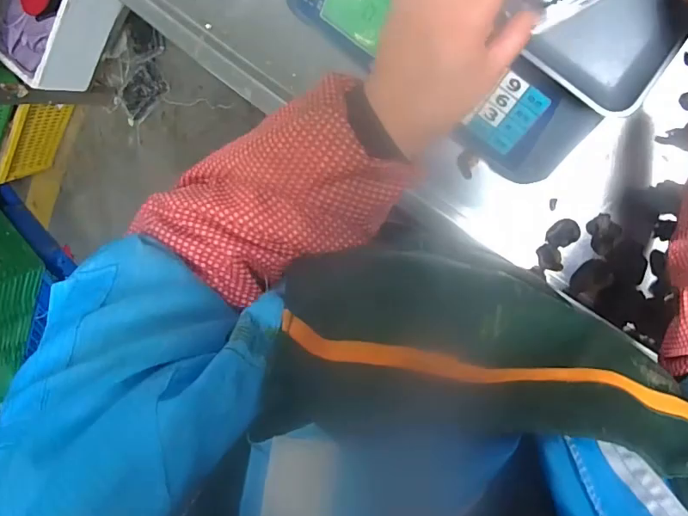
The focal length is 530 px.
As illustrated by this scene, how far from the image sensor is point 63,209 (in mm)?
1553

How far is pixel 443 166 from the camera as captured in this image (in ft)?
1.71

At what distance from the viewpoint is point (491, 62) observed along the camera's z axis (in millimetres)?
292

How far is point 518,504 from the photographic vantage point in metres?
0.18

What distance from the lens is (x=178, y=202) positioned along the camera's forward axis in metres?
0.32

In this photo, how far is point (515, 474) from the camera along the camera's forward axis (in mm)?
194

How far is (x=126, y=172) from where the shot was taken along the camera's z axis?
1460 mm

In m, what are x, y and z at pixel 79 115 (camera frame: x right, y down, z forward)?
(-0.848, -0.393, 1.468)

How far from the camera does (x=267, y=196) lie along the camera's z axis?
307 mm

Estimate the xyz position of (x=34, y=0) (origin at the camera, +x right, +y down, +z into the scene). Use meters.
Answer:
(-0.755, -0.530, 0.967)

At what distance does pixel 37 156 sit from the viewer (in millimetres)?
1422
